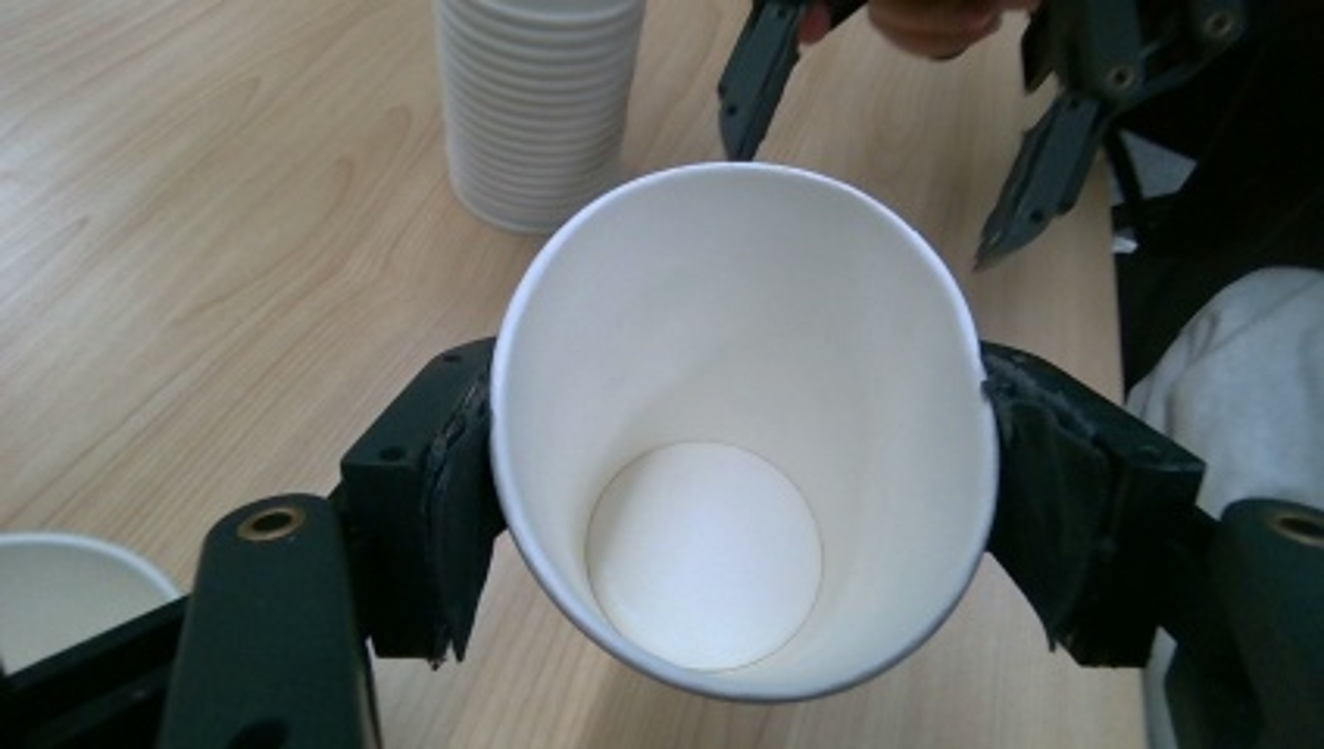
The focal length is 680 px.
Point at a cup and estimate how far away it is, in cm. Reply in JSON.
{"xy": [747, 444], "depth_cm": 13.9}
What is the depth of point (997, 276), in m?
0.326
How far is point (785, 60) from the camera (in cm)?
17.5
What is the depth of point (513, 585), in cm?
20.7
